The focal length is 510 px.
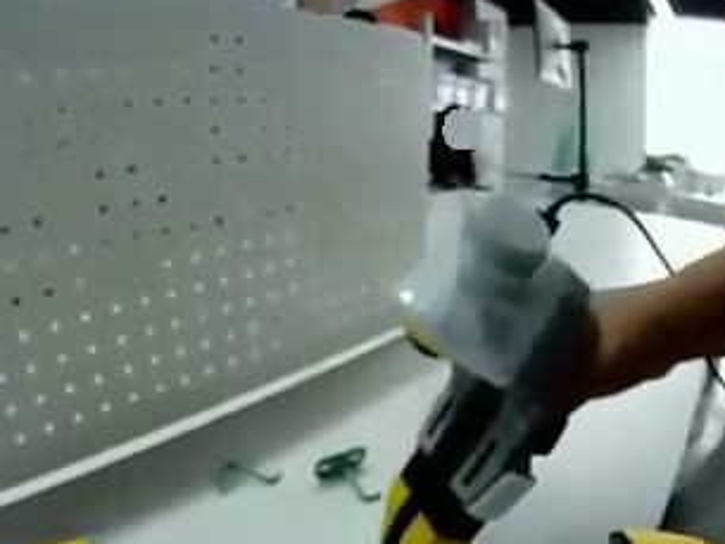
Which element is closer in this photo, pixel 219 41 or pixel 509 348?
pixel 509 348

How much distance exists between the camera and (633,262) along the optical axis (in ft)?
3.267

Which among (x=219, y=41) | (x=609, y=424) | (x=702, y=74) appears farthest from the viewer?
(x=702, y=74)

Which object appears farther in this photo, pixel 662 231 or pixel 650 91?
pixel 650 91

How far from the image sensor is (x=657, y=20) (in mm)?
4246

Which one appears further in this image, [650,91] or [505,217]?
[650,91]

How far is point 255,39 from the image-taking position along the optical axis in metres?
0.399

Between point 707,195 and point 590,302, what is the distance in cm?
363.7

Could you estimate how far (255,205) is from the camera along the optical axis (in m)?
0.437

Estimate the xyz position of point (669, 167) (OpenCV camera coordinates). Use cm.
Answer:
(232.6, -83.3, 328.3)

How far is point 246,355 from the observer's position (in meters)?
0.457

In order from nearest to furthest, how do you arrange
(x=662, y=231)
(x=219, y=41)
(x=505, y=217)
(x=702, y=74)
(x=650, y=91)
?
(x=505, y=217) → (x=219, y=41) → (x=662, y=231) → (x=702, y=74) → (x=650, y=91)

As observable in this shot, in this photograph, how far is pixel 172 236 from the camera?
381 mm

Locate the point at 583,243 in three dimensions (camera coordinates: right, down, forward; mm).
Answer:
(553, -78, 1183)

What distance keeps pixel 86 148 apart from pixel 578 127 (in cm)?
220.6

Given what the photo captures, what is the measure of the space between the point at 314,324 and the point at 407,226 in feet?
0.567

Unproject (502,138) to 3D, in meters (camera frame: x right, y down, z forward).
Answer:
(1.406, -1.350, 4.834)

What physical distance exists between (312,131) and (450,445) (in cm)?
32.5

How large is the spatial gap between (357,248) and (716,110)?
5.181 m

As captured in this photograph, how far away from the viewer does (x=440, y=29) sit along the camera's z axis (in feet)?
14.577

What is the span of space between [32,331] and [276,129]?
0.876 feet

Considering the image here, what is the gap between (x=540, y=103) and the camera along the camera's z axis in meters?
4.761

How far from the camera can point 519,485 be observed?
0.710 ft
